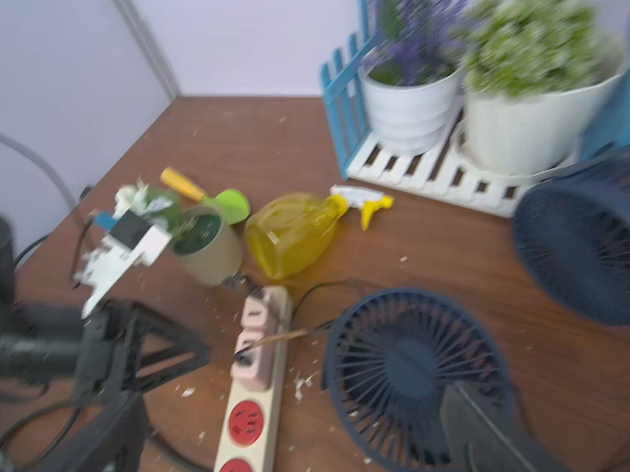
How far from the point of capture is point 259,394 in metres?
0.306

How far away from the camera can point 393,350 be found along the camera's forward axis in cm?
24.9

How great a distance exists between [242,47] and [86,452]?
74.0 centimetres

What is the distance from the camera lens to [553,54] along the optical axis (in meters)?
0.300

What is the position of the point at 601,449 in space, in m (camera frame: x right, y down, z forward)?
(0.222, 0.156, 0.272)

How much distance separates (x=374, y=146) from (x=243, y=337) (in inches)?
13.35

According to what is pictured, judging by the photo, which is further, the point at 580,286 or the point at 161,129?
the point at 161,129

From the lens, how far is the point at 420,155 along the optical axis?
47.6 cm

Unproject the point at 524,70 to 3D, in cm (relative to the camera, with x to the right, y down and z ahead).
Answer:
(19.6, -14.7, 31.3)

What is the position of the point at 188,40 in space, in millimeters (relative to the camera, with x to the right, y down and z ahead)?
(-299, -429, 694)

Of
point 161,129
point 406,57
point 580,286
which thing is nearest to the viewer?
point 580,286

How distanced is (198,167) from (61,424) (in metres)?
0.425

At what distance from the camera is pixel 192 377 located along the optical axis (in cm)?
36.3

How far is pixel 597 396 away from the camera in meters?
0.291

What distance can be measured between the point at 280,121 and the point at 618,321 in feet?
1.779

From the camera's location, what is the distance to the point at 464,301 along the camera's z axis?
14.00 inches

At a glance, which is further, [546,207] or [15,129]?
[15,129]

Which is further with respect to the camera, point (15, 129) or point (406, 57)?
point (15, 129)

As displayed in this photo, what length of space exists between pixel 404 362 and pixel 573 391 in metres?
0.168

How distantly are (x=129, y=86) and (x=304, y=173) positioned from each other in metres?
0.530

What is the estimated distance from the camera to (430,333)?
0.815ft

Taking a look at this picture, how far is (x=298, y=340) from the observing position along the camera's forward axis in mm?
364

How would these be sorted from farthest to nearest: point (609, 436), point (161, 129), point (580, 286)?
point (161, 129)
point (580, 286)
point (609, 436)
